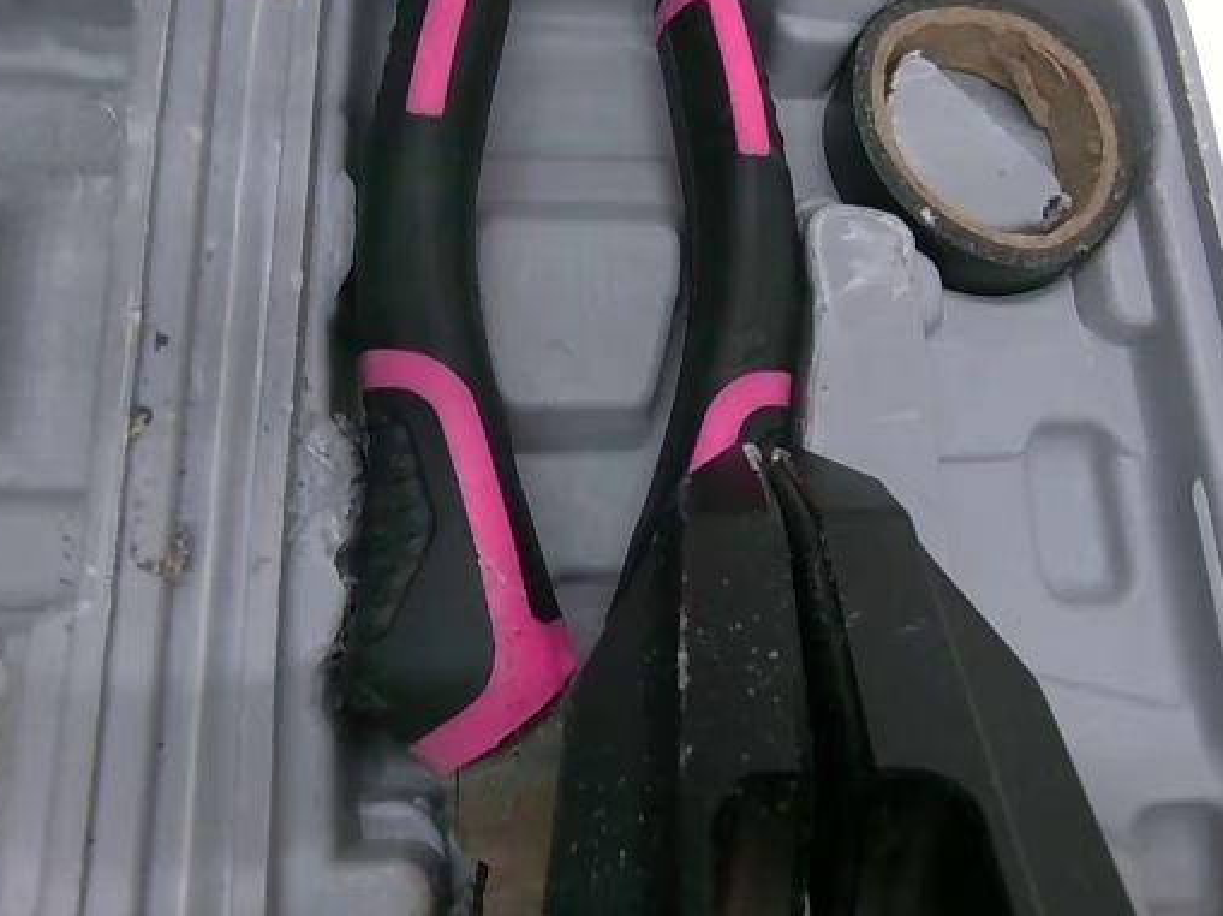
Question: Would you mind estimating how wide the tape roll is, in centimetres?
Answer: 4.2 cm

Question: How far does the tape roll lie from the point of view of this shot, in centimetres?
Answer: 12.9 cm

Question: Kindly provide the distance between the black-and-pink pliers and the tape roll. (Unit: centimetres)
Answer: 8.8 cm

